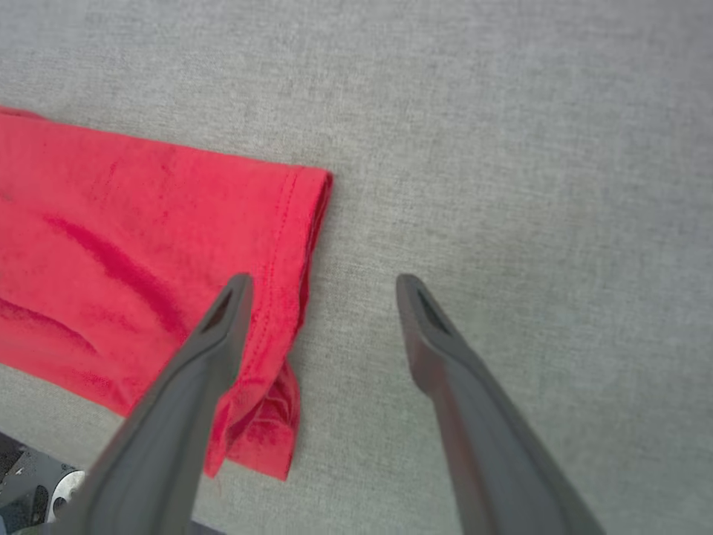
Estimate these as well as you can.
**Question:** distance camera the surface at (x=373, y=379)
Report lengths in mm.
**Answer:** approximately 154 millimetres

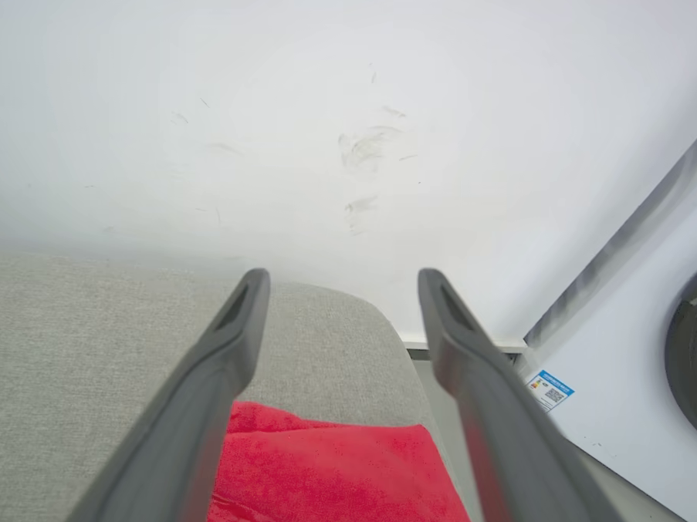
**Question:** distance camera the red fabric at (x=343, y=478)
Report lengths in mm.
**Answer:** approximately 226 millimetres

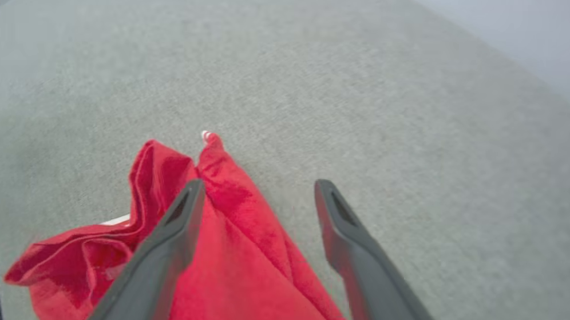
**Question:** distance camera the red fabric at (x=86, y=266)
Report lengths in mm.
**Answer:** approximately 138 millimetres

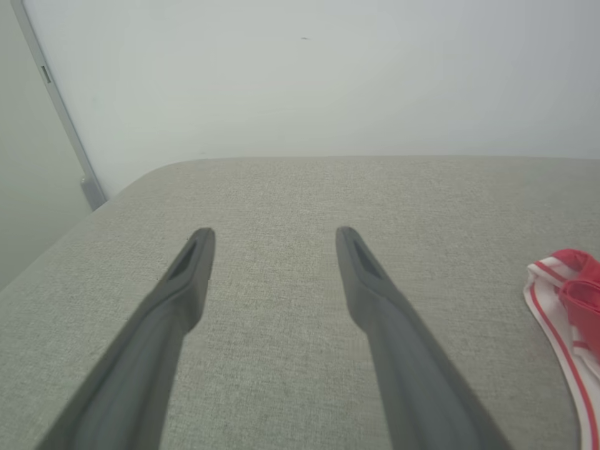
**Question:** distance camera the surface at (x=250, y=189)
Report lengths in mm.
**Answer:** approximately 404 millimetres

